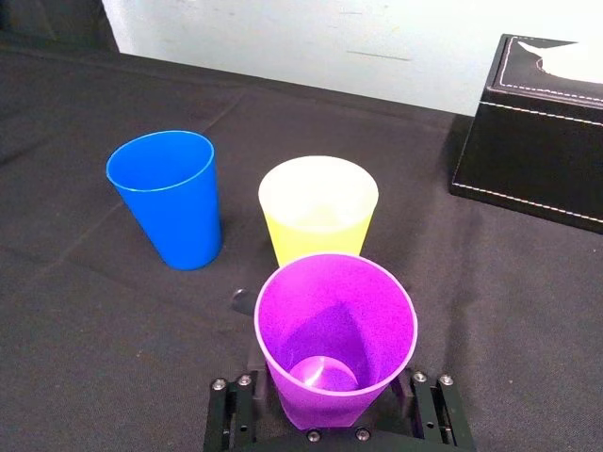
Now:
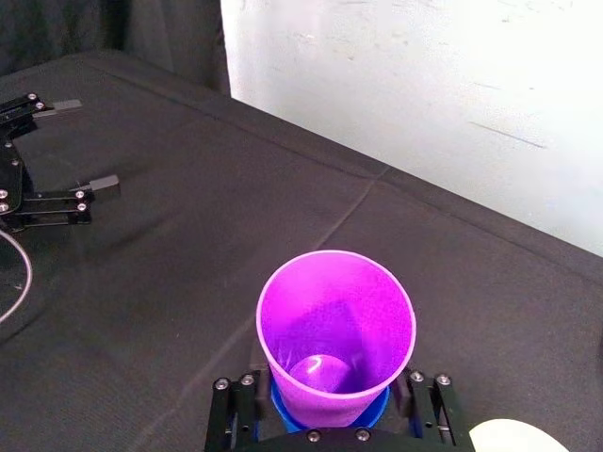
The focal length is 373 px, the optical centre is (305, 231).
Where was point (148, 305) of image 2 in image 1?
[29, 202]
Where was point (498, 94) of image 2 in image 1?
[362, 18]
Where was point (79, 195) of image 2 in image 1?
out of view
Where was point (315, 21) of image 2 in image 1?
out of view
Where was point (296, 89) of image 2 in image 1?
[191, 57]
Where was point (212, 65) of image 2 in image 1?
[98, 38]
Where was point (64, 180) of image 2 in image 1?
out of view
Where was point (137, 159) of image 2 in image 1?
[15, 105]
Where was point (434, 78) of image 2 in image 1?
[307, 16]
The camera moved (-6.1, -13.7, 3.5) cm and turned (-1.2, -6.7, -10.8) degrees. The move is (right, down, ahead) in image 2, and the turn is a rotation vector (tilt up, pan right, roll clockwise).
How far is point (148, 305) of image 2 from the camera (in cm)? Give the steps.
Same point in image 1: (29, 202)
Lens distortion: small
With the camera's turn undone = (29, 202) rotated by (1.2, 6.7, 10.8) degrees = (100, 153)
Shift in y = 153 - 305 = -152 px
Pixels from centre = 153 - 231 = -78 px
Depth = (focal length × move down - pixels from centre × move ahead) / shift = (373 × (-13.7) - (-78) × 3.5) / (-152) = (-5110.1 - (-273)) / (-152) = -4837.1 / (-152) = 31.8 cm
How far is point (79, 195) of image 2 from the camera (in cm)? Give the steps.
Same point in image 1: out of view, so can't triangulate
Depth ≈ 25.1 cm
